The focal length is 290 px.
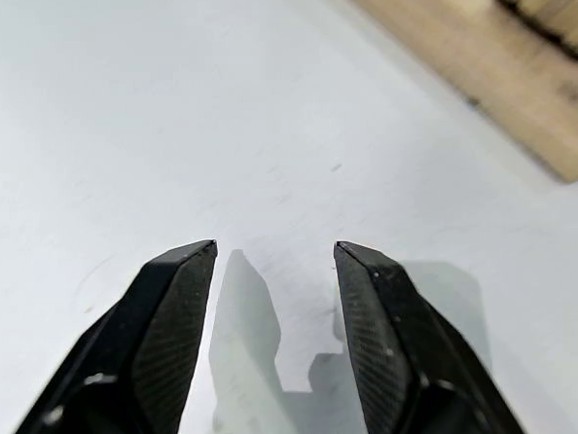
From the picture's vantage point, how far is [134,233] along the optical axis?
12.1 centimetres

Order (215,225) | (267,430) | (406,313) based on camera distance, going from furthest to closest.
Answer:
(215,225) → (267,430) → (406,313)

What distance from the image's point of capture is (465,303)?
111 mm

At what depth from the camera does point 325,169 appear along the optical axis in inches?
5.33

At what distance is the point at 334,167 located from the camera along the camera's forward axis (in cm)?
13.6

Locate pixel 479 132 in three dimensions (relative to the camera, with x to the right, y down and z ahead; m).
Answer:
(0.091, -0.040, 0.147)

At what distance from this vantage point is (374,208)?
0.419 feet

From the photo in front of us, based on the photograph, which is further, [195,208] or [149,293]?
[195,208]

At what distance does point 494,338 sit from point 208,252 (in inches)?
4.18

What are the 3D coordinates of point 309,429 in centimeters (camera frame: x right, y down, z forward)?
(0.7, 6.9, 9.2)

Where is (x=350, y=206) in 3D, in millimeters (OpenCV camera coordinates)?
(27, -4, 128)

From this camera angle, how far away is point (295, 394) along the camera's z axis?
0.10 meters

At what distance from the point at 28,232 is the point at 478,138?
0.20 meters

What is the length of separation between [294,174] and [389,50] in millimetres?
96

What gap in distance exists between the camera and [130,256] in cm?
11.7

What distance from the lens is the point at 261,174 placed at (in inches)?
5.24

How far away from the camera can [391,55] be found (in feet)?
0.55

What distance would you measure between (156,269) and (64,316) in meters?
0.07

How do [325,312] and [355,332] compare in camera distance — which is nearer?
[355,332]

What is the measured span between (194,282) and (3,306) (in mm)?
90

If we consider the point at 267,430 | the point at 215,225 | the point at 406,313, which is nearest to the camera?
the point at 406,313

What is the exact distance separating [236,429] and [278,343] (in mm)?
29

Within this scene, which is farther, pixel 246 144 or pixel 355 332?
pixel 246 144
